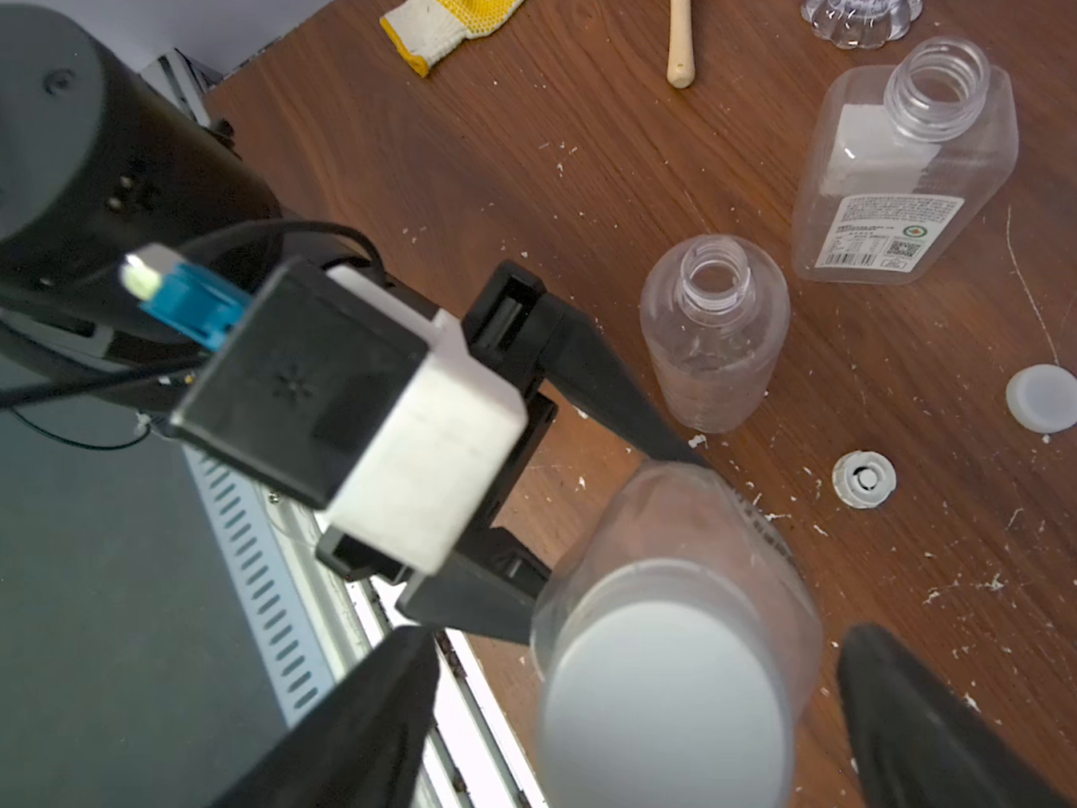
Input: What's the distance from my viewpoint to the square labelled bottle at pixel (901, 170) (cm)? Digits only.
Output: 26.7
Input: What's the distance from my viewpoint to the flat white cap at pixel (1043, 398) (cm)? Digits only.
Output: 34.7
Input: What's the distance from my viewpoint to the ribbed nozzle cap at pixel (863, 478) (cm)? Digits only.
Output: 33.7
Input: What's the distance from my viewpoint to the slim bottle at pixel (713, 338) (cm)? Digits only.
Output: 24.4
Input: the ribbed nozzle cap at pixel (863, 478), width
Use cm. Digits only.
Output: 3.9
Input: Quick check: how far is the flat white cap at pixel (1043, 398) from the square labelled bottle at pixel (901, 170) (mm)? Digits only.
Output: 192
